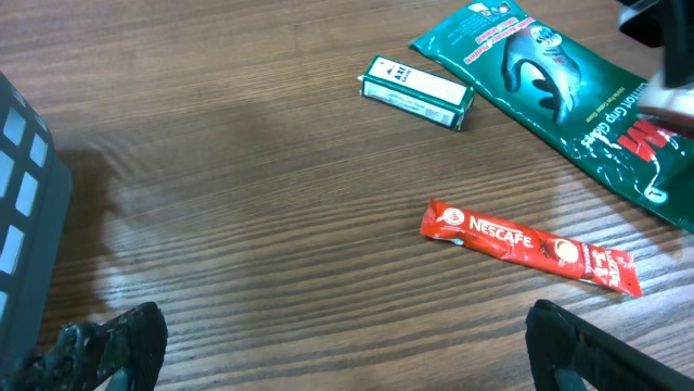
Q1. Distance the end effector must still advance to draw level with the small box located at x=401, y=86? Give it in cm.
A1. 24.1 cm

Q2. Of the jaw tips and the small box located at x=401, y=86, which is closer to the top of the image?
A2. the small box located at x=401, y=86

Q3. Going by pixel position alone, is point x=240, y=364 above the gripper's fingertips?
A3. no

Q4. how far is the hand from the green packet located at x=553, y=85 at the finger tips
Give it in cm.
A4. 32.5 cm

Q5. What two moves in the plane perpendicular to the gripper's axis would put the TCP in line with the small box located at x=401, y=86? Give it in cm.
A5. 4.5 cm to the right and 2.4 cm up

